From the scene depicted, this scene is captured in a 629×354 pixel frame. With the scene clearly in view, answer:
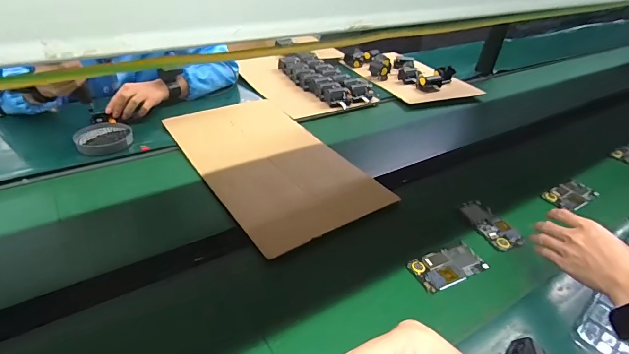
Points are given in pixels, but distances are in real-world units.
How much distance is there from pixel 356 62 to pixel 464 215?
842 mm

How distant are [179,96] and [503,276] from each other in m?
0.869

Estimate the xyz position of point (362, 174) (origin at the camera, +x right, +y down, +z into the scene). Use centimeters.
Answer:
(9.7, -0.6, 76.9)

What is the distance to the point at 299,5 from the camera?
3.006ft

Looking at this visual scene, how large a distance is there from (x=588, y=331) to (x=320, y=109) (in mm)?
739

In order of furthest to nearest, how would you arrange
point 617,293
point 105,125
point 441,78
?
1. point 441,78
2. point 105,125
3. point 617,293

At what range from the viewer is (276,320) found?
0.655m

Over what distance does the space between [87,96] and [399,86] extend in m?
0.910

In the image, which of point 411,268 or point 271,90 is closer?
point 411,268

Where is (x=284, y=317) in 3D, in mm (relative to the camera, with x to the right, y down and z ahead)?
(-52, 246, 657)

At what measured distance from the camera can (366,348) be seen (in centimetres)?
22.5

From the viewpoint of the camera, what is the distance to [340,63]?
1397 mm

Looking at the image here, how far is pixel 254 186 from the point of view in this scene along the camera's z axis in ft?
2.422

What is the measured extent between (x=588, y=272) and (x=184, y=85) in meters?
0.960

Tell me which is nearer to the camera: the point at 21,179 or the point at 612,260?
the point at 612,260

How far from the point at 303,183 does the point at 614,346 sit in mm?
527

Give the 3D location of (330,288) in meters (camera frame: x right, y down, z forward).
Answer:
(0.028, 0.196, 0.666)

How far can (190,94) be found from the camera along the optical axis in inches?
40.72

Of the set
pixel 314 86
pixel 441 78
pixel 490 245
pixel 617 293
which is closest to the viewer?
pixel 617 293

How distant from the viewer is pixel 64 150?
0.769 meters

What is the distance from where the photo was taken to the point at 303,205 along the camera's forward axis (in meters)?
0.702

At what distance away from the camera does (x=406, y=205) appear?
2.381 feet

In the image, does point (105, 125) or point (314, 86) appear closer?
point (105, 125)
